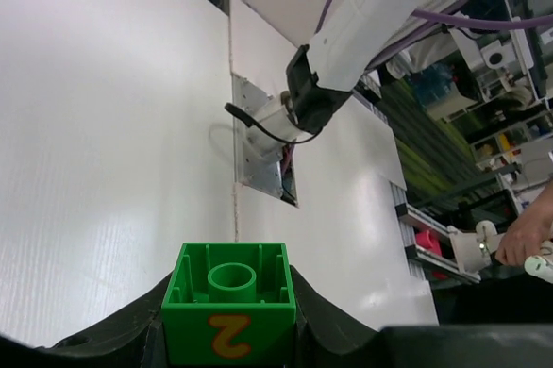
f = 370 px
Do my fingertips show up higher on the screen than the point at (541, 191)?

No.

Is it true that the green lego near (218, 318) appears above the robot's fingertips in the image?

No.

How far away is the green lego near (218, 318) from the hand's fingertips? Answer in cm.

About 5.6 cm.

